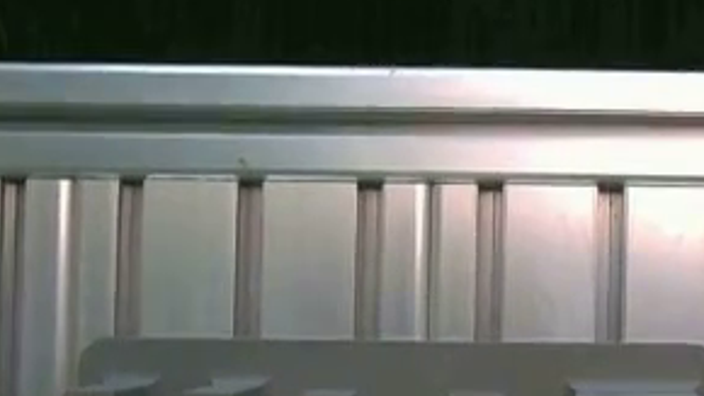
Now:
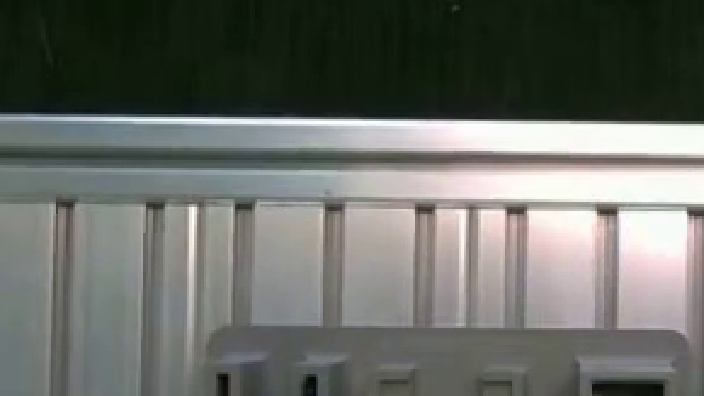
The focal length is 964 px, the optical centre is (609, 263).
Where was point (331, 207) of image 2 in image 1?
[246, 182]
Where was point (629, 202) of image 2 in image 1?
[641, 176]
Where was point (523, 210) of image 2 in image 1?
[499, 185]
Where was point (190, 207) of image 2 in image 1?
[60, 183]
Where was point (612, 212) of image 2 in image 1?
[618, 189]
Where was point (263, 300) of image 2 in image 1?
[155, 305]
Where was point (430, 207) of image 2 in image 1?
[378, 182]
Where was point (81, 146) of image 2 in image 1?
out of view
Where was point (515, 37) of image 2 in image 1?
[509, 17]
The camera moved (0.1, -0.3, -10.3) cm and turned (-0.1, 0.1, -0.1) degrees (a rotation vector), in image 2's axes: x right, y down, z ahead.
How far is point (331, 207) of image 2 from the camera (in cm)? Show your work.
Match in image 1: (246, 182)
Lens distortion: small
With the camera's turn undone = (246, 182) rotated by (0.1, -0.1, 0.1) degrees = (244, 180)
Parallax in x = 244 - 331 = -87 px
Pixels from centre = 244 - 609 = -365 px
Depth = (focal length · move right - pixels from centre · move ahead) / parallax = (964 · 0.1 - (-365) · (-10.3)) / (-87) = (96.4 - 3759.5) / (-87) = -3663.1 / (-87) = 42.1 cm
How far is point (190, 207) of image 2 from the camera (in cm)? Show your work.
Match in image 1: (60, 183)
Lens distortion: small
With the camera's turn undone = (60, 183) rotated by (0.1, -0.1, 0.1) degrees = (58, 180)
Parallax in x = 58 - 190 = -132 px
Pixels from centre = 58 - 609 = -551 px
Depth = (focal length · move right - pixels from centre · move ahead) / parallax = (964 · 0.1 - (-551) · (-10.3)) / (-132) = (96.4 - 5675.3) / (-132) = -5578.9 / (-132) = 42.3 cm
